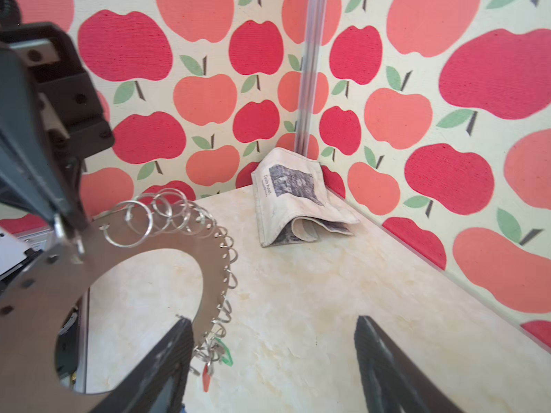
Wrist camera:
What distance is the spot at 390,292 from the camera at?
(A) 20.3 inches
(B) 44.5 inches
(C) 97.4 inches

A

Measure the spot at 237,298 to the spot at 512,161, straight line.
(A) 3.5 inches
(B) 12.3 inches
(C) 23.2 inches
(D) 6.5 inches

C

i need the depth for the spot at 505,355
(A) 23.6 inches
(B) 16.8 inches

B

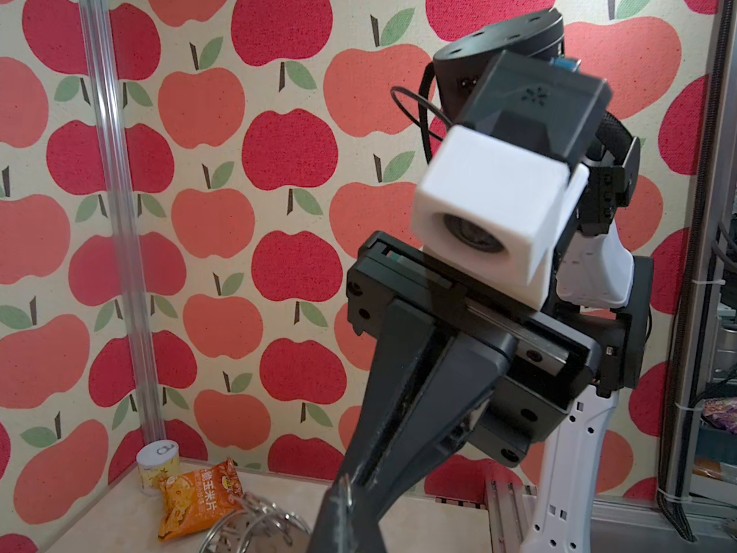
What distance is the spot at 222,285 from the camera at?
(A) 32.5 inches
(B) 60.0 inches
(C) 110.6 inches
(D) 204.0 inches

A

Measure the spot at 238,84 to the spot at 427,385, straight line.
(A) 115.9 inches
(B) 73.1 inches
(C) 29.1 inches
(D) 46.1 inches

C

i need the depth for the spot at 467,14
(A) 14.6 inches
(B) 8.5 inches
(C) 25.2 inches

C

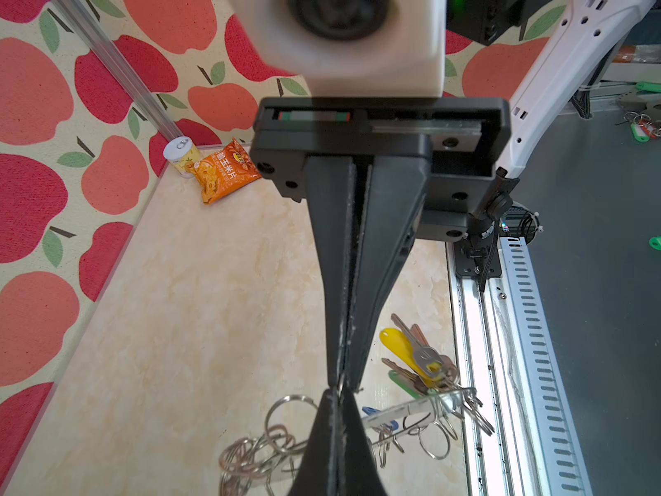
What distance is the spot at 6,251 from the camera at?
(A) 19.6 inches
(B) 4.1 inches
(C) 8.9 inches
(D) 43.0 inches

A

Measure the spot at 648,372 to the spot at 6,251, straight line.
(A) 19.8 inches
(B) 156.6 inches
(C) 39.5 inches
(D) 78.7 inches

C

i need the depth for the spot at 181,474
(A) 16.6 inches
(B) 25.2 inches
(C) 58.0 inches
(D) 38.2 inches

A

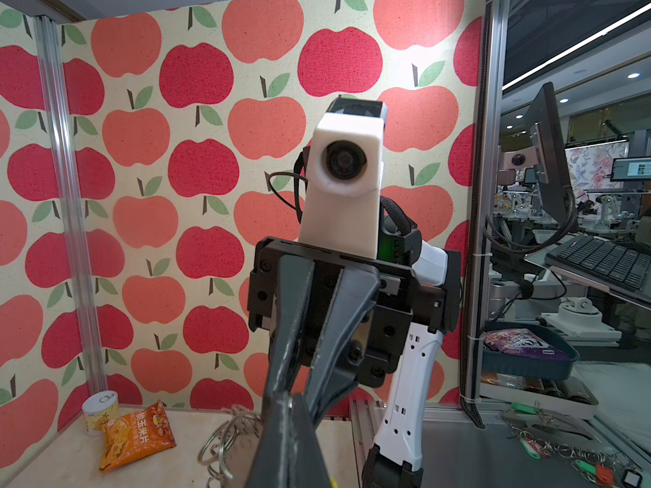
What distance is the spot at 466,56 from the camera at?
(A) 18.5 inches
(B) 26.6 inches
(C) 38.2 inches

B

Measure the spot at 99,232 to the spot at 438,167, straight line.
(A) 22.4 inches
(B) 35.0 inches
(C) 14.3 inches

B

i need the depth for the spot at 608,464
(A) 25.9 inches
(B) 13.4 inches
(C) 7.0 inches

A

